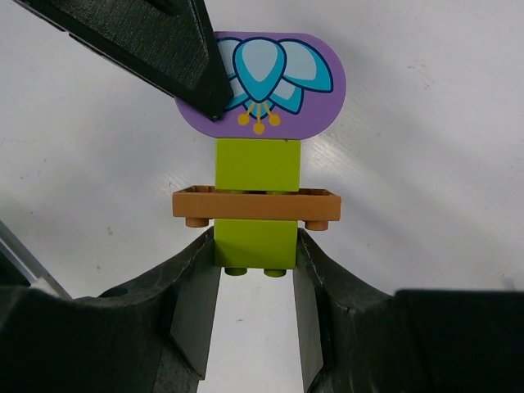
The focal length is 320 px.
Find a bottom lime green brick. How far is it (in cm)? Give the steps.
Position in the image: (246, 243)
Endpoints: (254, 267), (256, 220)
Size in the image = sqrt((256 - 254)**2 + (267 - 220)**2) = 47 px
Actual size ~ 1.9 cm
Depth = focal length * actual size / size in the image = 320 * 1.9 / 47 = 12.9 cm
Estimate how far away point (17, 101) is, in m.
0.37
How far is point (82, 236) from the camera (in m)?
0.34
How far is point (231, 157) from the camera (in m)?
0.12
